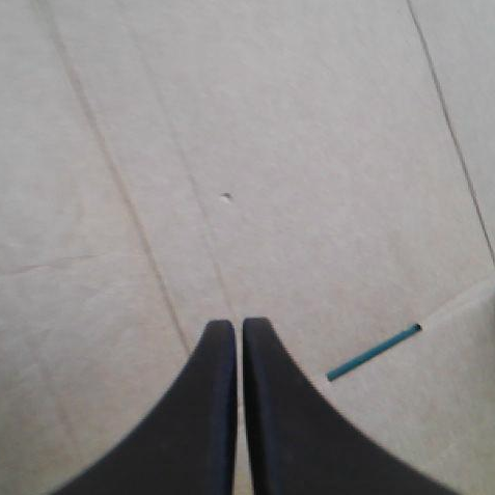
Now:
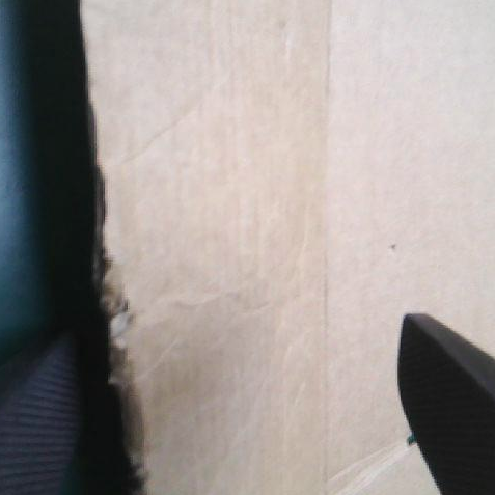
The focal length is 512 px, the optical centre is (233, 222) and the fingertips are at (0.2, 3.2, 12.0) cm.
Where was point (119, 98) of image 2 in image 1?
out of view
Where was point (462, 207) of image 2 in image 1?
[317, 137]
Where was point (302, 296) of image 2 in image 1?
[99, 256]
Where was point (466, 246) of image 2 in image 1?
[342, 174]
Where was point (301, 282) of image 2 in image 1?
[92, 245]
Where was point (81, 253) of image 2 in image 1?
out of view
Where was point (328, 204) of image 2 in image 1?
[118, 174]
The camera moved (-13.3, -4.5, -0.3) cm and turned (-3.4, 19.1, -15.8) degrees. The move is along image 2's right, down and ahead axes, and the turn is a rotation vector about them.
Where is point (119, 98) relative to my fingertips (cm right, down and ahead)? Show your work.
Same point in image 1: out of view, so can't triangulate
Estimated depth: about 12.3 cm
Right of the camera = (x - centre x) * depth / focal length = (119 - 233) * 12.3 / 512 = -2.7 cm
Down from the camera = (y - centre y) * depth / focal length = (98 - 222) * 12.3 / 512 = -3.0 cm
Offset = (right, down, depth) - fingertips = (-2.7, -3.0, 12.3) - (0.2, 3.2, 12.0) = (-2.9, -6.2, 0.3) cm
If I closed now, would that point be between the fingertips? no
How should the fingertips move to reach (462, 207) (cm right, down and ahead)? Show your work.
Same point in image 1: (317, 137)
Lens distortion: small
Corrected for the turn = (317, 137) rotated by (3.4, -19.1, 15.8) degrees = (171, 109)
Disparity in x = 171 - 462 = -291 px
Pixels from centre = 171 - 233 = -62 px
Depth = (focal length * move right - pixels from centre * move ahead) / disparity = (512 * (-13.3) - (-62) * (-0.3)) / (-291) = (-6809.6 - 18.6) / (-291) = -6828.2 / (-291) = 23.5 cm
Right of the camera = (x - centre x) * depth / focal length = (462 - 233) * 23.5 / 512 = 10.5 cm
Down from the camera = (y - centre y) * depth / focal length = (207 - 222) * 23.5 / 512 = -0.7 cm
Offset = (right, down, depth) - fingertips = (10.5, -0.7, 23.5) - (0.2, 3.2, 12.0) = (10.3, -3.9, 11.5) cm
If I closed now, would that point be between the fingertips? no
